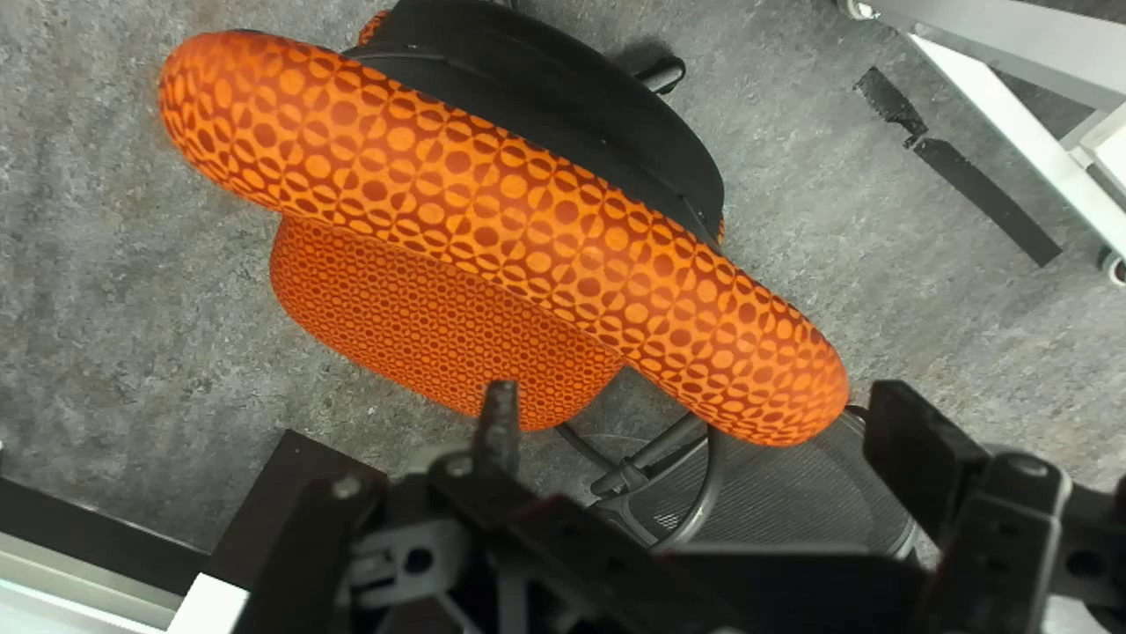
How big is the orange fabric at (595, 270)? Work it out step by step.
Physical size: about 43.4 cm
Edge pixels: (166, 62), (847, 393)
Size in the image = sqrt((847 - 166)^2 + (393 - 62)^2) = 757 px
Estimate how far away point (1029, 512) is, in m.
0.098
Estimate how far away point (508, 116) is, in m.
0.521
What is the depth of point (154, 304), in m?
1.492
